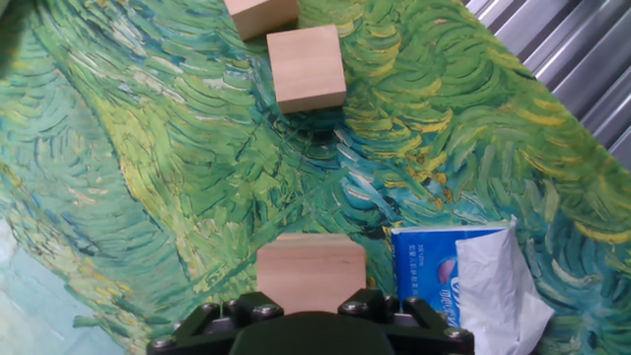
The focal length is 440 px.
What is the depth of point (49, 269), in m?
0.416
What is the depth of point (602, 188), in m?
0.429
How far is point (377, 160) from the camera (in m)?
0.428
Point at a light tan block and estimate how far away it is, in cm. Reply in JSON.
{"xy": [306, 53], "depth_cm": 37.9}
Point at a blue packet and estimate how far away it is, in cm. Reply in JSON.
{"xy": [424, 246], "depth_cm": 37.7}
